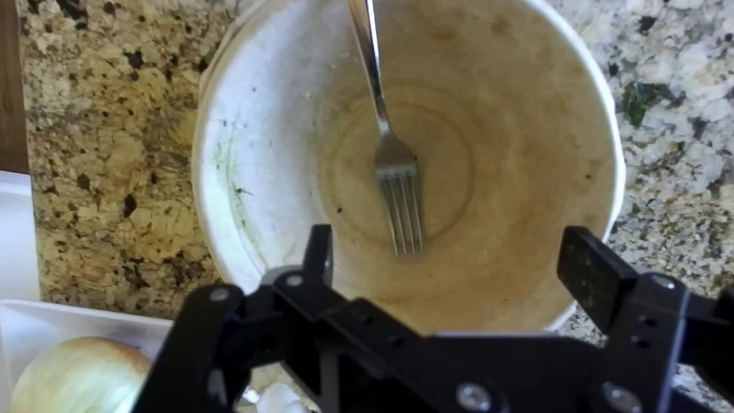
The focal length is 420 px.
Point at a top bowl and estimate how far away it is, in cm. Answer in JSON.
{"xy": [498, 96], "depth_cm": 23.4}
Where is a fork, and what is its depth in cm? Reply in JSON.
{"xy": [396, 159], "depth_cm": 24.3}
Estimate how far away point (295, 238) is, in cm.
25.7
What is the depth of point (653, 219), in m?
0.273
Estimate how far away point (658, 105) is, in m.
0.254
